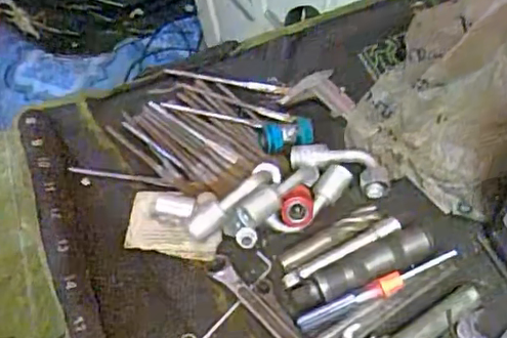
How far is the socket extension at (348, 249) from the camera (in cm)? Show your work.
Edge pixels: (283, 282), (398, 220)
Actual size parallel to the image plane: about 12.1 cm
Size in the image = sqrt((398 - 283)^2 + (282 - 220)^2) = 131 px
Focal length: about 590 px
Distance = focal length * actual size / size in the image = 590 * 12.1 / 131 = 54.5 cm
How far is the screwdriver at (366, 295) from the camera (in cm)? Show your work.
Edge pixels: (299, 327), (457, 251)
Actual size parallel to the image plane: about 15.3 cm
Size in the image = sqrt((457 - 299)^2 + (327 - 251)^2) = 175 px
Distance = focal length * actual size / size in the image = 590 * 15.3 / 175 = 51.6 cm
